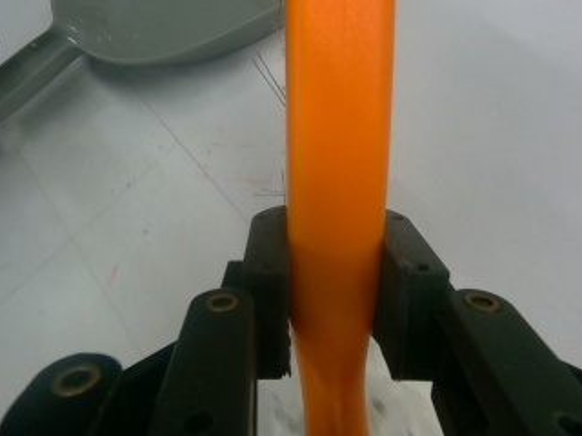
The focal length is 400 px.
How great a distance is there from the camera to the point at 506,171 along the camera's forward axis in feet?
0.64

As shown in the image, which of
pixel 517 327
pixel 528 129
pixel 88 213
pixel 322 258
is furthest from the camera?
pixel 88 213

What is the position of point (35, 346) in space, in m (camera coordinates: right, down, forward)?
(-0.151, 0.076, 0.233)

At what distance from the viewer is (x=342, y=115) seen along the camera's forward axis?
3.16 inches

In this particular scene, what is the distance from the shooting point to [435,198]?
7.88 inches

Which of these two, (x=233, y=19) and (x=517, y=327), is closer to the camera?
(x=517, y=327)

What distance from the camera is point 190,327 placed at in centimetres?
6.4

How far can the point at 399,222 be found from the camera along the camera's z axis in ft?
0.32

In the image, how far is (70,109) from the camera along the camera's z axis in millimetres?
279

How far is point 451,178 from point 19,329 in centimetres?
26.5

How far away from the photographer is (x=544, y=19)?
0.21 meters

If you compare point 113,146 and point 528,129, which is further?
point 113,146

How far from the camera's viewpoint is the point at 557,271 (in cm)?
17.6

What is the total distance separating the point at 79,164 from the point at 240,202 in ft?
0.40

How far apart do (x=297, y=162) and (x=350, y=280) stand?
0.03 m

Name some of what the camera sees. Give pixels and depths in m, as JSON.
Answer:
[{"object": "orange handle", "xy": [339, 164], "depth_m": 0.082}]

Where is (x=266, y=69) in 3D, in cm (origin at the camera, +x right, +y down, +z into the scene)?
(-1.5, -9.4, 24.9)

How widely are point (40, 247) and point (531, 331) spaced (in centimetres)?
27.4
